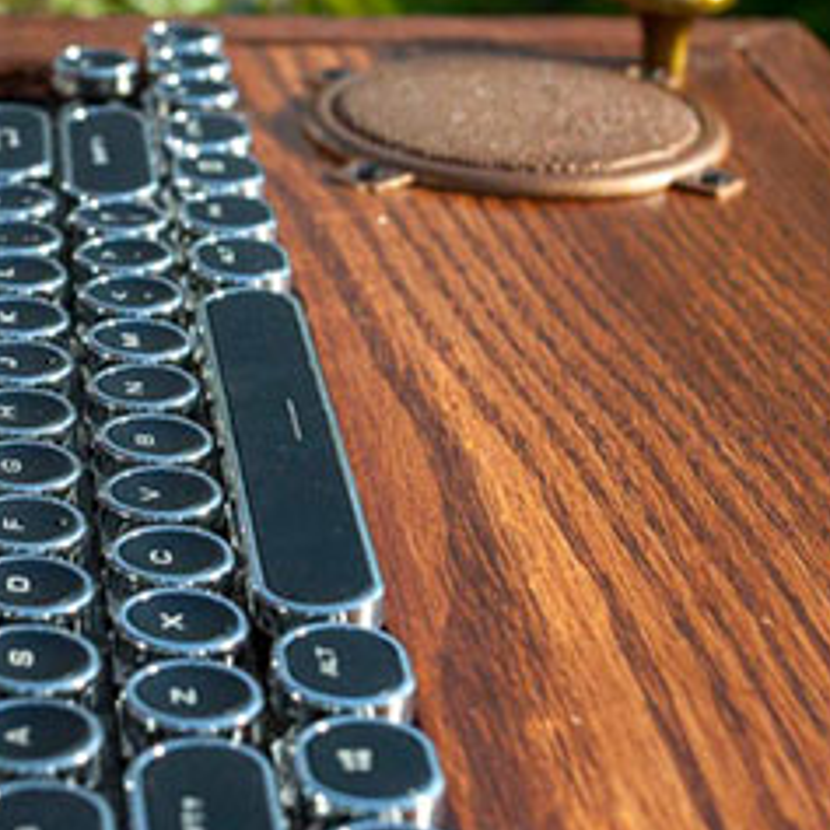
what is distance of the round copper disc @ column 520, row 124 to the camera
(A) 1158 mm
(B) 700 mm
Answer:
(B)
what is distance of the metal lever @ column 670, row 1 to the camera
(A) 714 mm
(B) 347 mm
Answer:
(A)
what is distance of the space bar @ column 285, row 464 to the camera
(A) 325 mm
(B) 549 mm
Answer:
(B)
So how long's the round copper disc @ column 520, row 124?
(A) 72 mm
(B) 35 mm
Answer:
(A)
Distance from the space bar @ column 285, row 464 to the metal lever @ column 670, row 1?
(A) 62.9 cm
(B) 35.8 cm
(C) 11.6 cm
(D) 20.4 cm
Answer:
(D)
